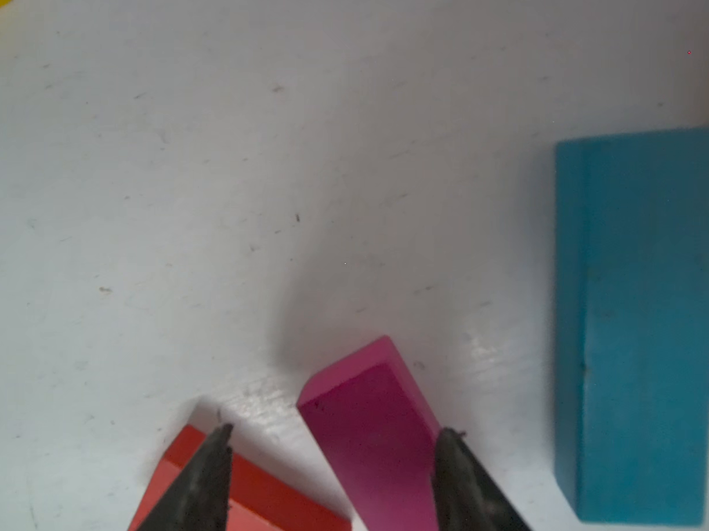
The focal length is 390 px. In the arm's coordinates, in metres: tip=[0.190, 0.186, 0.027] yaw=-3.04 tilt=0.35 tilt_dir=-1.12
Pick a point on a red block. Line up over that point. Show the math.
Red block: pixel (249, 501)
Where the gripper would land: (343, 448)
Error right in the picture ≈ -0.028 m
Error up in the picture ≈ -0.024 m
Picture right, in the arm's axes = (cos(yaw), sin(yaw)) = (cos(-3.04), sin(-3.04)) = (-0.995, -0.101)
Picture up, in the arm's axes = (-sin(yaw), cos(yaw)) = (0.101, -0.995)
Move = error right × picture right + error up × picture up = -0.028 × (-0.995, -0.101) + (-0.024) × (0.101, -0.995) = (0.025, 0.027) m
New position = tip + move = (0.190, 0.186) + (0.025, 0.027) = (0.215, 0.213) m
Length of the move = √(0.025² + 0.027²) = 0.037 m
Already lined up (within 0.02 m)? 0.037 ≥ 0.02, so no
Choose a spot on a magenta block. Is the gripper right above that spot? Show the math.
Magenta block: pixel (375, 437)
Where the gripper would land: (343, 448)
Error right in the picture ≈ 0.007 m
Error up in the picture ≈ 0.003 m
Picture right, in the arm's axes = (cos(yaw), sin(yaw)) = (cos(-3.04), sin(-3.04)) = (-0.995, -0.101)
Picture up, in the arm's axes = (-sin(yaw), cos(yaw)) = (0.101, -0.995)
Move = error right × picture right + error up × picture up = 0.007 × (-0.995, -0.101) + 0.003 × (0.101, -0.995) = (-0.007, -0.004) m
New position = tip + move = (0.190, 0.186) + (-0.007, -0.004) = (0.183, 0.182) m
Length of the move = √((-0.007)² + (-0.004)²) = 0.008 m
Lined up (within 0.02 m)? 0.008 < 0.02, so yes
